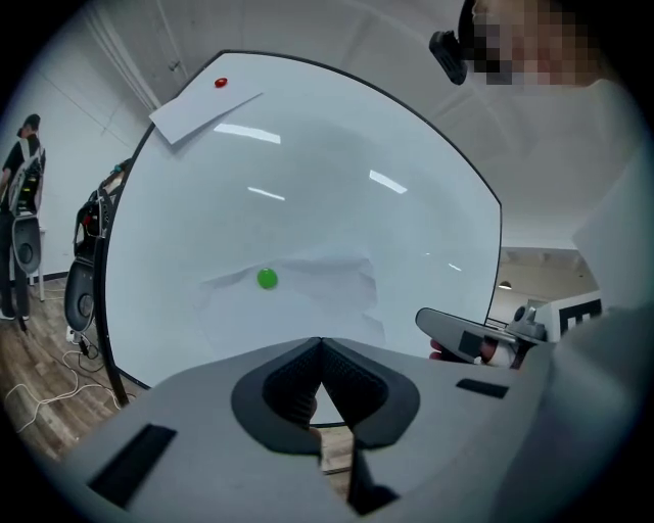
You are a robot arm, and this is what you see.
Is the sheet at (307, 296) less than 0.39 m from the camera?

Yes.

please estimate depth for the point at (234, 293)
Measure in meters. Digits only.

0.214

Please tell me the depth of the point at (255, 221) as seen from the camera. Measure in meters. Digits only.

0.217

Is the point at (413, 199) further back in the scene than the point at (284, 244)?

Yes.

